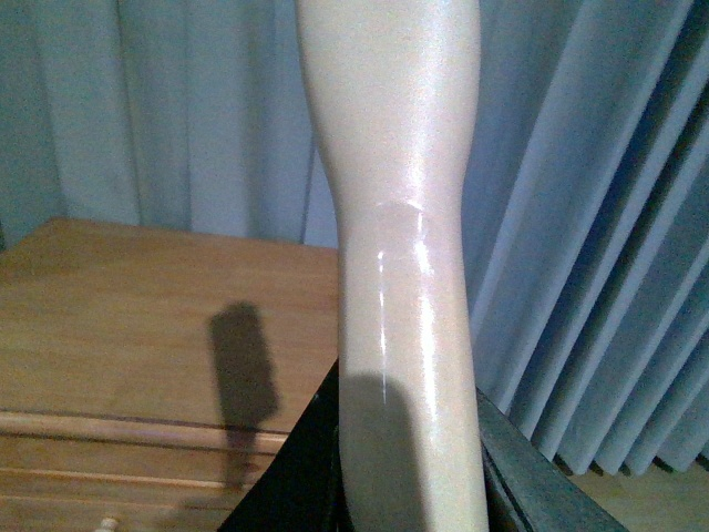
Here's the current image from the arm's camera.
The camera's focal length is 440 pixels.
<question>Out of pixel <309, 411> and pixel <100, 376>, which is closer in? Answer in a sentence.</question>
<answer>Between pixel <309, 411> and pixel <100, 376>, the one more in the foreground is pixel <309, 411>.</answer>
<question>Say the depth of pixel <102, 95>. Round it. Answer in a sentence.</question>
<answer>Seen from the camera, pixel <102, 95> lies at a depth of 62 centimeters.</answer>
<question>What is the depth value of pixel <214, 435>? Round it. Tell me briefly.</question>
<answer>Pixel <214, 435> sits 43 centimeters from the camera.</answer>
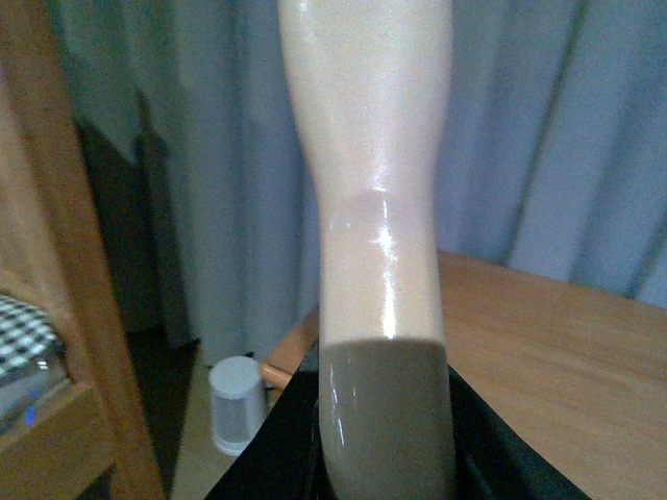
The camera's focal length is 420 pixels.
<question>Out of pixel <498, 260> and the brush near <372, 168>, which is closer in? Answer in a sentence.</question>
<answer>Between pixel <498, 260> and the brush near <372, 168>, the one more in the foreground is the brush near <372, 168>.</answer>
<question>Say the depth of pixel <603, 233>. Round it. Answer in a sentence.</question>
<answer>Seen from the camera, pixel <603, 233> lies at a depth of 59 centimeters.</answer>
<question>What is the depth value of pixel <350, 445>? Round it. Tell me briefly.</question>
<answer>Pixel <350, 445> sits 6 centimeters from the camera.</answer>
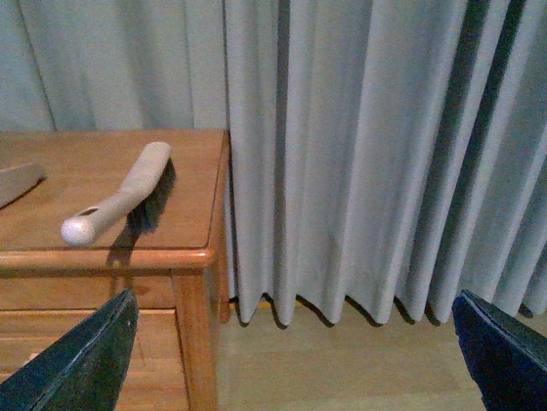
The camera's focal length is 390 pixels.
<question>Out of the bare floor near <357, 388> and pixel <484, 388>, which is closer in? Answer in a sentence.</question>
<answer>Between the bare floor near <357, 388> and pixel <484, 388>, the one more in the foreground is pixel <484, 388>.</answer>
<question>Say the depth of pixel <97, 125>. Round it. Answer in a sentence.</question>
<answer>Seen from the camera, pixel <97, 125> lies at a depth of 75 centimeters.</answer>
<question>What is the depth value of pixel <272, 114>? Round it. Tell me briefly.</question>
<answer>Pixel <272, 114> sits 76 centimeters from the camera.</answer>
